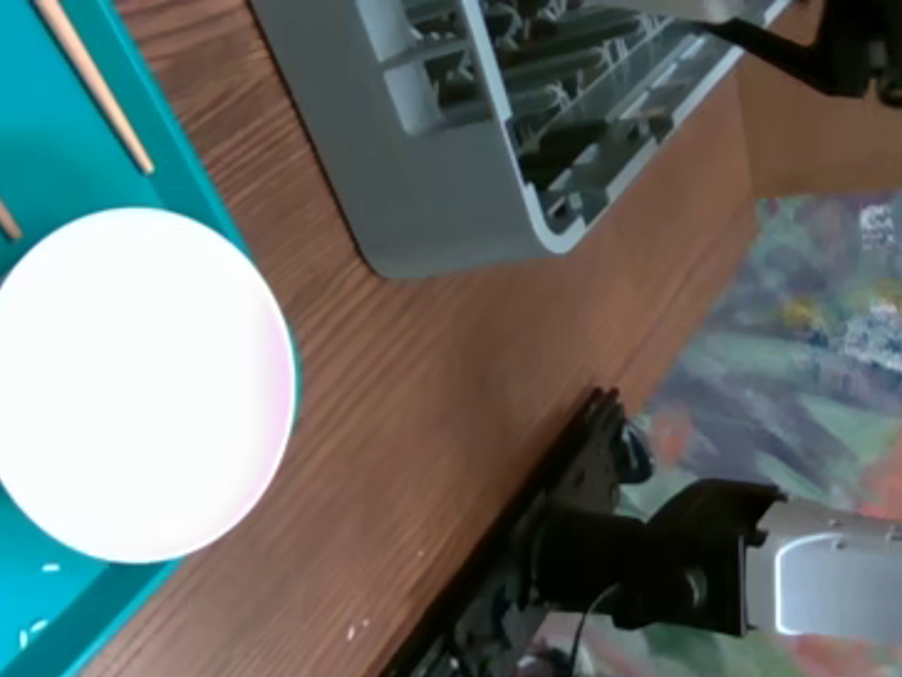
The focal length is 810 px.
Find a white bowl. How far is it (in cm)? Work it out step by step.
Location: (127, 350)
Opposite edges: (30, 249), (239, 520)
Size in the image = sqrt((239 - 30)^2 + (520 - 249)^2) = 342 px
Actual size: about 11.8 cm
Depth = focal length * actual size / size in the image = 810 * 11.8 / 342 = 27.9 cm
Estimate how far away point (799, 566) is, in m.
0.39
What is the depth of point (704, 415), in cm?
112.7
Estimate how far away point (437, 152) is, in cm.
35.3
